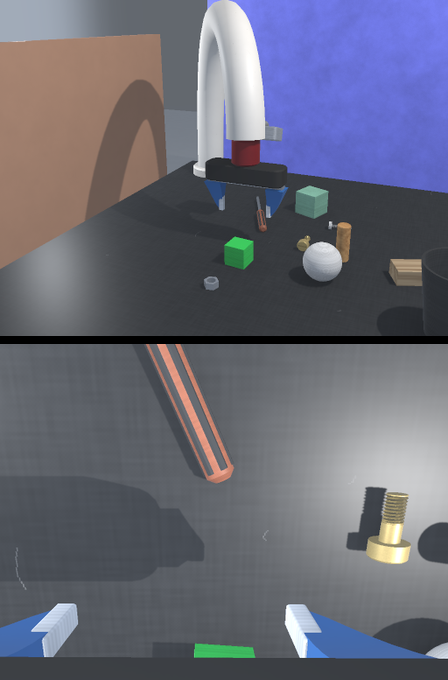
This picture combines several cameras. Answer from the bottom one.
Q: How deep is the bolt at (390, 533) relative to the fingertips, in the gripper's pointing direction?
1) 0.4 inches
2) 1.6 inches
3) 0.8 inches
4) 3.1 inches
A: 2)
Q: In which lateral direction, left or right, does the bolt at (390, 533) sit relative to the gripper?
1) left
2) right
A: 2)
